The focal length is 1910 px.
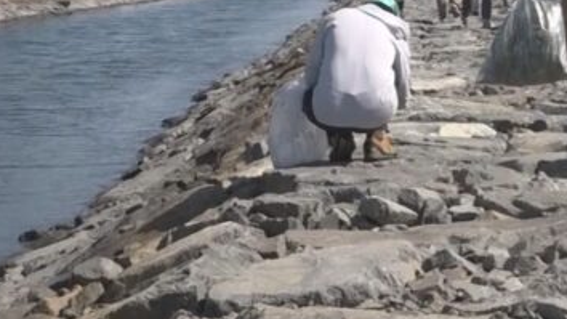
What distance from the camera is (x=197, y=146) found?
16.9m

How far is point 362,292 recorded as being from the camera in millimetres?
6328

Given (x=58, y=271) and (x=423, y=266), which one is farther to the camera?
(x=58, y=271)

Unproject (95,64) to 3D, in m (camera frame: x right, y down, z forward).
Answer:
(-3.56, -1.79, 36.04)

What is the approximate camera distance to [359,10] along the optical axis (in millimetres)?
8866

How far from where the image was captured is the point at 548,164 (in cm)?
914

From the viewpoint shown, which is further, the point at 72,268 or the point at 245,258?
the point at 72,268

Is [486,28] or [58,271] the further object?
[486,28]

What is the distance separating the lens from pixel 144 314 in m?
6.84

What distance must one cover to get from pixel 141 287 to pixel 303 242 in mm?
759

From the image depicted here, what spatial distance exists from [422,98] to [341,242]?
5.73 metres

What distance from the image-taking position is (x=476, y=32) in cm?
2127

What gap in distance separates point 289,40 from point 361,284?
2650 cm

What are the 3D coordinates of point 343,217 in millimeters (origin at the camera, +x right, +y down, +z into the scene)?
(248, 239, 7953)

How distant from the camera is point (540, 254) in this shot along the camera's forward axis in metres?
6.87

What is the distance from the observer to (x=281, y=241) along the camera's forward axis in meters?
7.60

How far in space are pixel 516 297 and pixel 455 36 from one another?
1455 centimetres

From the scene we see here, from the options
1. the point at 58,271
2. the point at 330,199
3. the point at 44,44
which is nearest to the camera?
the point at 330,199

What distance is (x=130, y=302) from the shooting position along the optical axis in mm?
7038

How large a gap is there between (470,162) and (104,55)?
30246 millimetres

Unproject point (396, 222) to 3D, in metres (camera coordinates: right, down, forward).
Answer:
(0.46, 0.25, 7.81)

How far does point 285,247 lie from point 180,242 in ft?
3.13

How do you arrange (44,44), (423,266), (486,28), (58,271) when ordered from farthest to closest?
1. (44,44)
2. (486,28)
3. (58,271)
4. (423,266)
